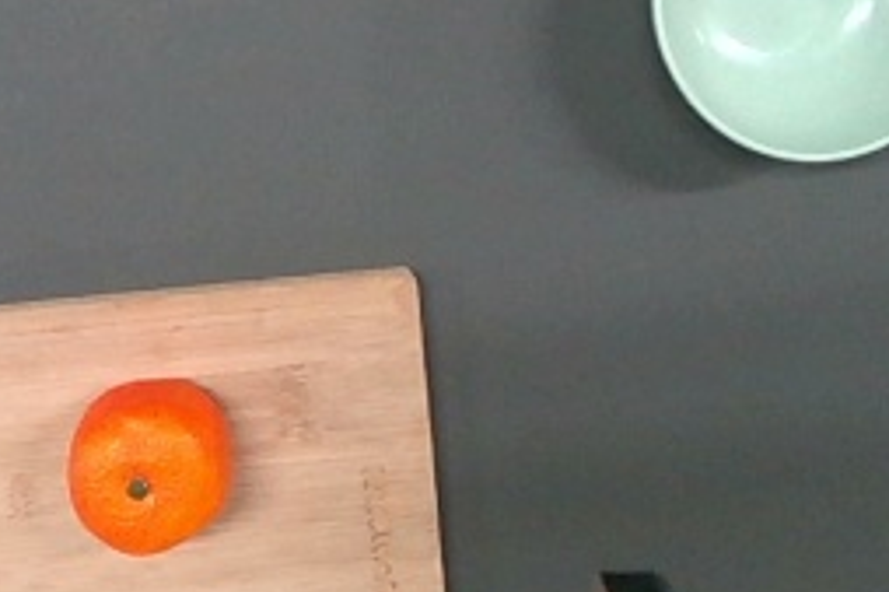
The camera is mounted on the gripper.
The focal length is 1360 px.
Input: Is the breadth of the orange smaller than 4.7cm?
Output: no
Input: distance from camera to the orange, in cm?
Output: ~54cm
